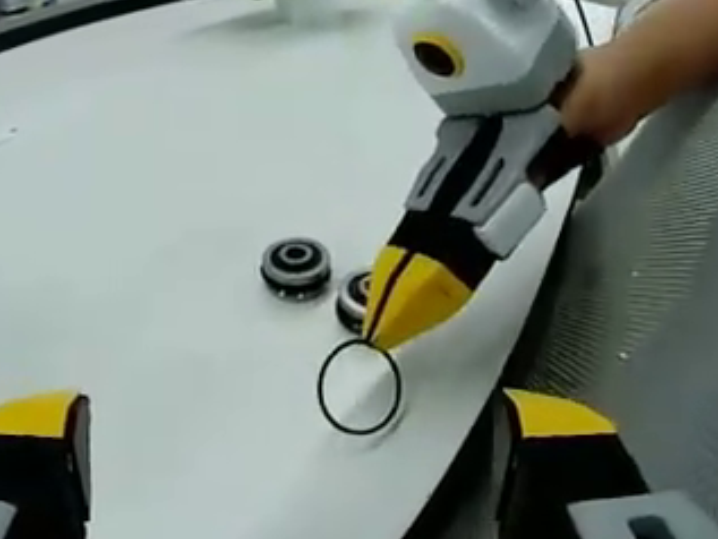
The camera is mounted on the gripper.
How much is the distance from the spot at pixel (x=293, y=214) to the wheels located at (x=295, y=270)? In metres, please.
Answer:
0.087
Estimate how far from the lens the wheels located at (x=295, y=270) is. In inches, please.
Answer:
11.1
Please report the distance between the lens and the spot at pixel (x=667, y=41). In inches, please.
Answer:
8.7
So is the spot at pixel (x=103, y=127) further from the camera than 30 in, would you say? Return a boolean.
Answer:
false
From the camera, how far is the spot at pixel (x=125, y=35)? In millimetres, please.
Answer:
844
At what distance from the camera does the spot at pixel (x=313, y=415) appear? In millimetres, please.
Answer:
228
